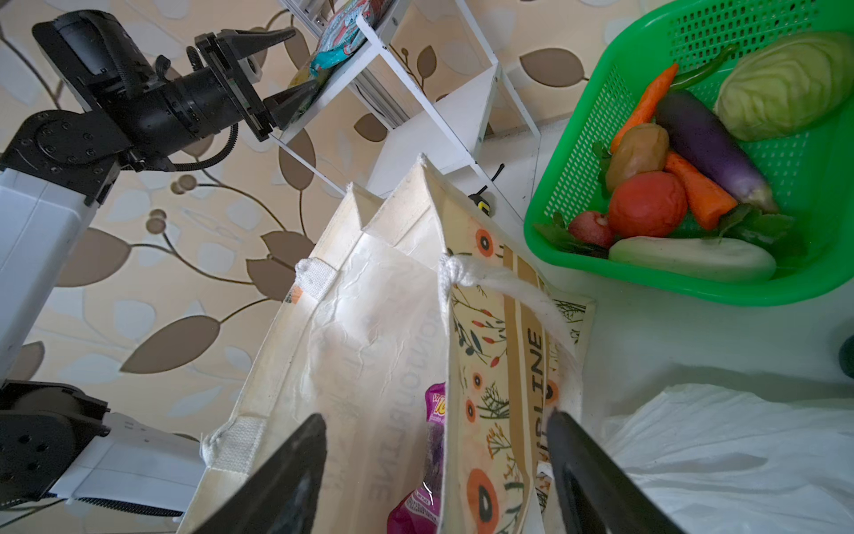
Question: Tracing a straight line with your finger from the pale green cabbage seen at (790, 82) toward the brown potato, do you move right or left?
Answer: Left

Question: Does moving the brown potato to the image centre require increasing its x-coordinate?
Answer: No

Question: Which half of the photo would a careless crop have to discard to lose the pale green cabbage, left or right?
Answer: Right

Question: In the camera image, is it false that the red tomato seen at (647, 210) isn't on the purple pouch's right?
Answer: Yes

Question: Assuming x increases rightward, does the white plastic bag seen at (739, 462) have a larger x-coordinate than the image's centre pixel?
Answer: Yes

Question: Which word wrongly describes where the red tomato seen at (647, 210) is relative to the purple pouch, right or left?
Answer: Left

